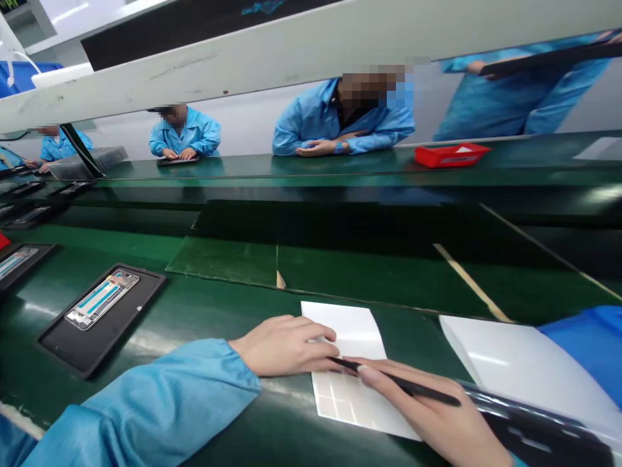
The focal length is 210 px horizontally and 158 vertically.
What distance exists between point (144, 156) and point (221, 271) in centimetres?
150.1

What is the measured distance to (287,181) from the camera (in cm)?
128.4

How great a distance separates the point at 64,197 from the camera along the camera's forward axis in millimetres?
600

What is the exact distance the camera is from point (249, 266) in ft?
1.527

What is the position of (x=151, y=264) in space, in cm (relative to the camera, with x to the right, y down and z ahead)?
(-34.5, 10.5, 39.8)

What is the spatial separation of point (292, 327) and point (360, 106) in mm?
1175

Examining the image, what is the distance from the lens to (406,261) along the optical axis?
586 mm

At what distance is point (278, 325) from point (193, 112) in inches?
56.15

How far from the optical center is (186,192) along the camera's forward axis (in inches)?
52.31

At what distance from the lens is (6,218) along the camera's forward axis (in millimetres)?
387

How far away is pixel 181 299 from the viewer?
36.3 cm

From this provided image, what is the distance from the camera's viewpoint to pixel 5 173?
69.9 centimetres

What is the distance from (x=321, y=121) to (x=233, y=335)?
1126mm

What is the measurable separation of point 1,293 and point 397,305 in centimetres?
86.5

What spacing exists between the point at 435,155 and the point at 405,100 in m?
0.334

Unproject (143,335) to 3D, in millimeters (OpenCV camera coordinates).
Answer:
(-269, 253, 292)

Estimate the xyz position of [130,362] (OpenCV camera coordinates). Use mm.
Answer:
(-264, 289, 254)

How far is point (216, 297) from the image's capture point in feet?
1.273
